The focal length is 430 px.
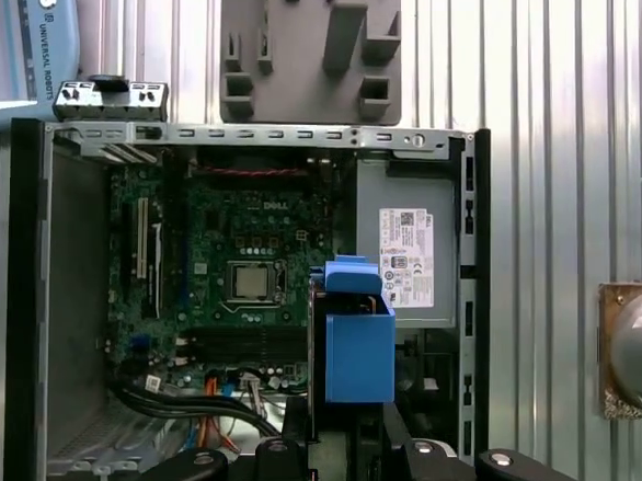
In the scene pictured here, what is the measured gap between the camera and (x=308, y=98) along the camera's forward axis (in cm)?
49.4

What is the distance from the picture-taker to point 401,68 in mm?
502

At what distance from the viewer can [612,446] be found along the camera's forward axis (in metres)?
0.509

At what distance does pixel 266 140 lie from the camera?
1.057 ft

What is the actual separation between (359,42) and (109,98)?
0.284m

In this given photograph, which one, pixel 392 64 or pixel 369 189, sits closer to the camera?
pixel 369 189

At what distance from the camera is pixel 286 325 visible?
0.473 metres

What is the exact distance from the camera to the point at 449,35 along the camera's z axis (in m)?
0.513

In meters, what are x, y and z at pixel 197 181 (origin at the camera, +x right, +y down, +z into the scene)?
(-0.135, -0.065, 0.473)

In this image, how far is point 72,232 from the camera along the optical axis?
0.386m

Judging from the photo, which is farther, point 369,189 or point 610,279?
point 610,279

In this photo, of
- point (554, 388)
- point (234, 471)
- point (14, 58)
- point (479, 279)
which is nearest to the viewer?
point (234, 471)

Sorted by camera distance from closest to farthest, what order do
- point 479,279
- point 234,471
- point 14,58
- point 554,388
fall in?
point 234,471 < point 479,279 < point 14,58 < point 554,388

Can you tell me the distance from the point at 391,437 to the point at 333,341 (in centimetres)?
3.0

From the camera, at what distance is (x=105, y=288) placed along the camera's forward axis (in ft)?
1.508

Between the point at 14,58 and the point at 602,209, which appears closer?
the point at 14,58

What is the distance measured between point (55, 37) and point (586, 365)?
69.5 cm

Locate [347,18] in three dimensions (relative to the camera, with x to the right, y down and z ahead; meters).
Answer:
(0.023, -0.195, 0.380)

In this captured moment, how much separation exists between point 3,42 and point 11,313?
320 mm

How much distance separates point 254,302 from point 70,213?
0.198 metres

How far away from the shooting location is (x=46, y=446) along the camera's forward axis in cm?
31.4

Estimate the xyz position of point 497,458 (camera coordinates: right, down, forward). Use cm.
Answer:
(4.3, 5.3, 10.5)

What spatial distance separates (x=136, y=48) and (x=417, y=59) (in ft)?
1.066
